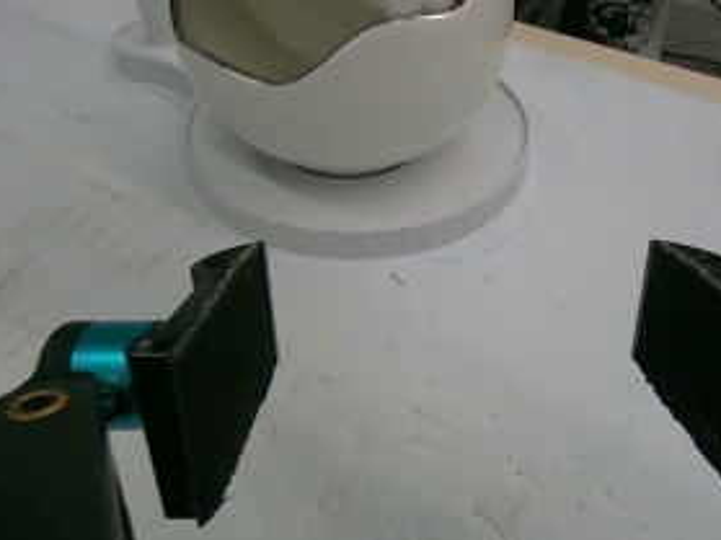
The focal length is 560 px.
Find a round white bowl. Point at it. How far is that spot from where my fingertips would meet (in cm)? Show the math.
Where the fingertips would meet: pixel (454, 342), depth ≈ 11.2 cm
Round white bowl: pixel (368, 112), depth ≈ 19.6 cm
Ahead = object depth − fingertip depth = 19.6 − 11.2 = 8.4 cm
Right of the fingertips ≈ -2.4 cm
Down from the fingertips ≈ -7.5 cm
Straight-line distance = √(ahead² + right² + down²) = √(8.4² + (-2.4)² + (-7.5)²) = 11.5 cm
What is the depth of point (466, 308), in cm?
21.8
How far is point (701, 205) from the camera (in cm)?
26.2
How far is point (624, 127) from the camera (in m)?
0.30
